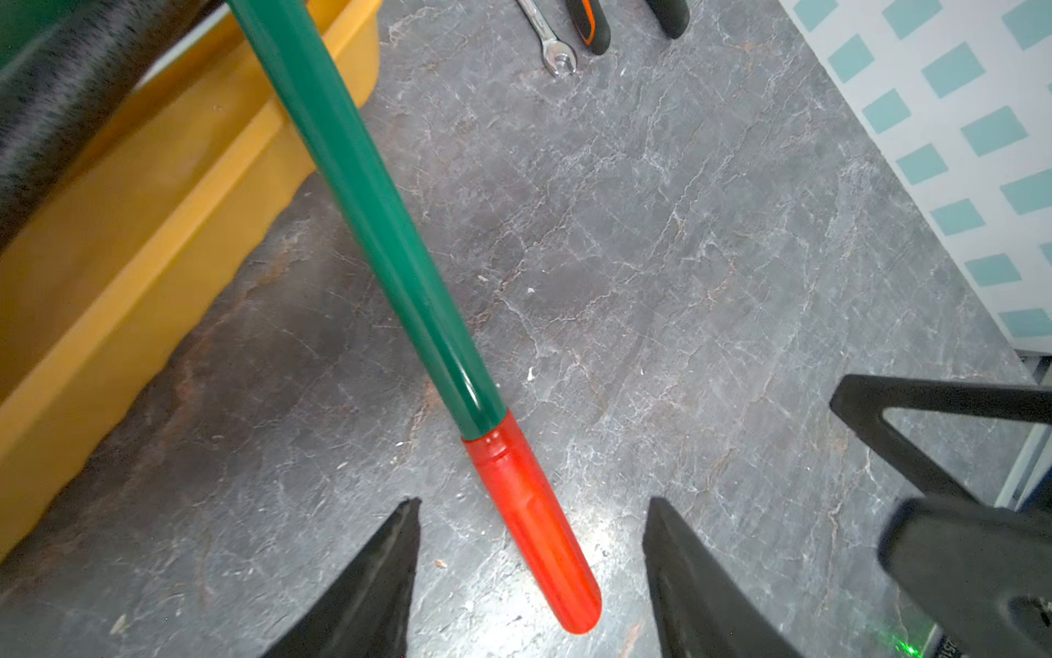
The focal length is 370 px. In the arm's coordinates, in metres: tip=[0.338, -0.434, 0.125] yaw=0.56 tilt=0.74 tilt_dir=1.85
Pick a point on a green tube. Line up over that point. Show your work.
Green tube: at (279, 28)
Where the gripper would land: (490, 484)
Offset right in the picture ≈ -0.080 m
Offset up in the picture ≈ 0.141 m
Picture right, in the arm's axes = (cos(yaw), sin(yaw)) = (cos(0.56), sin(0.56)) = (0.847, 0.531)
Picture up, in the arm's axes = (-sin(yaw), cos(yaw)) = (-0.531, 0.847)
Move = offset right × picture right + offset up × picture up = -0.080 × (0.847, 0.531) + 0.141 × (-0.531, 0.847) = (-0.143, 0.077) m
New position = tip + move = (0.338, -0.434) + (-0.143, 0.077) = (0.195, -0.357) m
Length of the move = √((-0.143)² + 0.077²) = 0.162 m
Lined up before the move (within 0.02 m)? 0.162 ≥ 0.02, so no
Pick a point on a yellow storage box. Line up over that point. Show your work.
Yellow storage box: at (203, 209)
Where the gripper would land: (490, 484)
Offset right in the picture ≈ -0.102 m
Offset up in the picture ≈ 0.089 m
Picture right, in the arm's axes = (cos(yaw), sin(yaw)) = (cos(0.56), sin(0.56)) = (0.847, 0.531)
Picture up, in the arm's axes = (-sin(yaw), cos(yaw)) = (-0.531, 0.847)
Move = offset right × picture right + offset up × picture up = -0.102 × (0.847, 0.531) + 0.089 × (-0.531, 0.847) = (-0.134, 0.021) m
New position = tip + move = (0.338, -0.434) + (-0.134, 0.021) = (0.204, -0.413) m
Length of the move = √((-0.134)² + 0.021²) = 0.136 m
Lined up before the move (within 0.02 m)? 0.136 ≥ 0.02, so no
